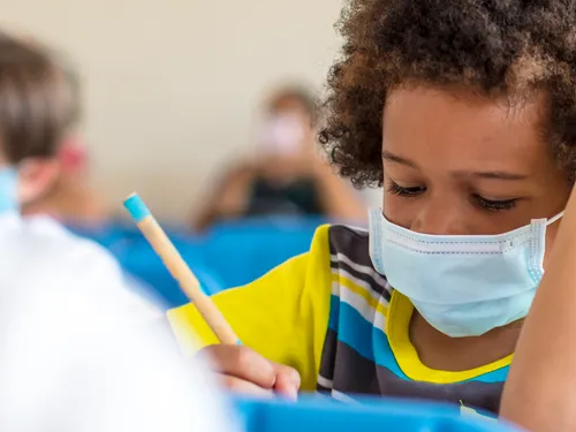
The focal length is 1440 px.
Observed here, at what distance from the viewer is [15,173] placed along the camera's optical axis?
2.24m

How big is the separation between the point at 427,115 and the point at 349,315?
8.5 inches

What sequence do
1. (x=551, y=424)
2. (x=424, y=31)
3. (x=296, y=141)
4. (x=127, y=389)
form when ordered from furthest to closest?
(x=296, y=141)
(x=424, y=31)
(x=551, y=424)
(x=127, y=389)

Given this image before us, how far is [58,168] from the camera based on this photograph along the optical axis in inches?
93.5

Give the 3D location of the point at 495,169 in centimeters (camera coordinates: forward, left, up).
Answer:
(121, -18, 4)

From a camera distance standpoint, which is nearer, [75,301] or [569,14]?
[75,301]

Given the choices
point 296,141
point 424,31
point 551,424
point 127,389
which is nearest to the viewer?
point 127,389

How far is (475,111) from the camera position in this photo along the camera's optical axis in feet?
3.97

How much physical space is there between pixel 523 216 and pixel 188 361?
894mm

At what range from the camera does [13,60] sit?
7.87 feet

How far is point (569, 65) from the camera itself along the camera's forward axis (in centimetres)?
125

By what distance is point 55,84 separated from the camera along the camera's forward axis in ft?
7.87

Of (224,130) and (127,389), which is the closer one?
(127,389)

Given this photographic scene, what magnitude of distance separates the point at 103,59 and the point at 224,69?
1.51ft

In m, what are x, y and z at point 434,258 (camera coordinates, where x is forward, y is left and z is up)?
(1.25, -0.13, -0.04)

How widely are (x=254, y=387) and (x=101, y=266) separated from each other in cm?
42

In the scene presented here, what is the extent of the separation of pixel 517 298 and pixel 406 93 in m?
0.21

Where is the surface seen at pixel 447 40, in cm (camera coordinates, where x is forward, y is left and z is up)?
(125, -14, 15)

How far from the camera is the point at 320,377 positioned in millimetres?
1340

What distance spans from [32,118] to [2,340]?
2.03 metres

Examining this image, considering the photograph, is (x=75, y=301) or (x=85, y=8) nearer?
(x=75, y=301)

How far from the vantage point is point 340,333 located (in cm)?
133

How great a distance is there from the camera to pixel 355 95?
1.44 m
